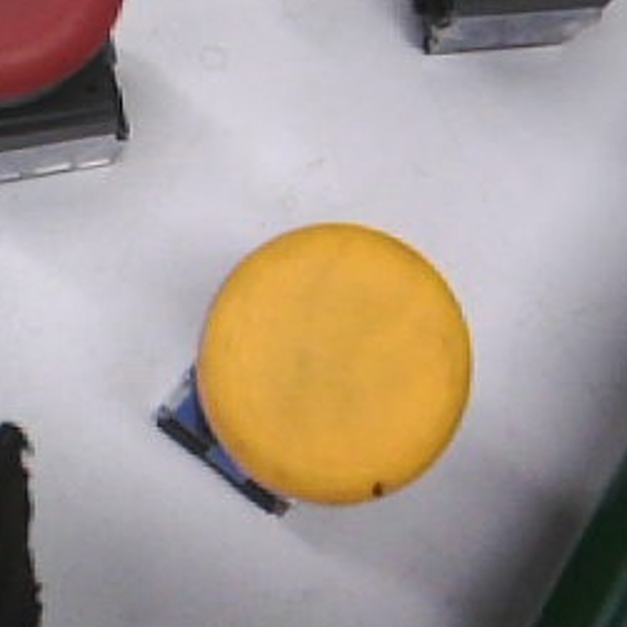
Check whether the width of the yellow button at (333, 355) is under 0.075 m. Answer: yes
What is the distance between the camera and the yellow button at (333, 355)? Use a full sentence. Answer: From the lens, the yellow button at (333, 355) is about 0.167 m away.
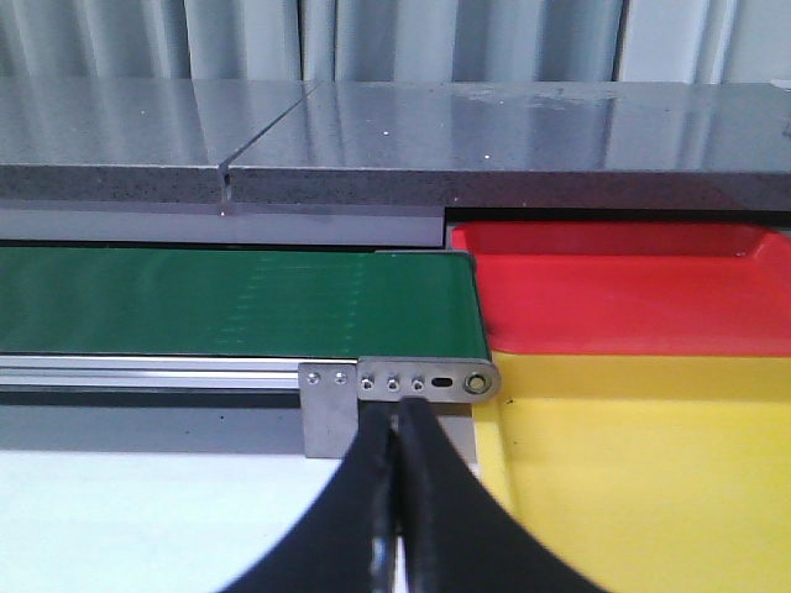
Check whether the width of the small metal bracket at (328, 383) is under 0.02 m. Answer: no
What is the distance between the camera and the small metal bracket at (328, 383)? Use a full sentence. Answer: From the lens, the small metal bracket at (328, 383) is about 0.346 m away.
